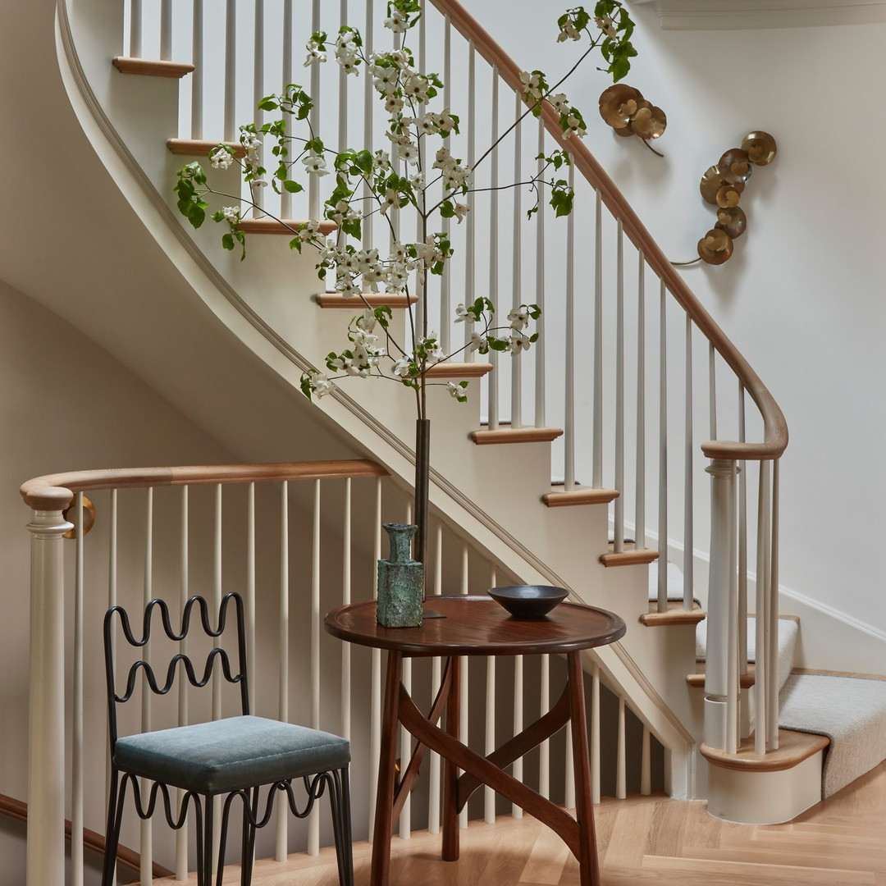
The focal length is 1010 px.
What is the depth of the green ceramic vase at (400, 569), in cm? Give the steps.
Endpoints: (401, 523), (399, 628)
Actual size: about 22.4 cm
Size in pixels = sqrt((401 - 399)^2 + (628 - 523)^2) = 105 px
Distance from the camera = focal length * actual size / size in pixels = 1010 * 22.4 / 105 = 215.5 cm
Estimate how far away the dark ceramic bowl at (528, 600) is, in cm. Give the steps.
Endpoints: (487, 593), (567, 596)
Actual size: about 18.0 cm
Size in pixels = sqrt((567 - 487)^2 + (596 - 593)^2) = 80 px
Distance from the camera = focal length * actual size / size in pixels = 1010 * 18.0 / 80 = 227.2 cm
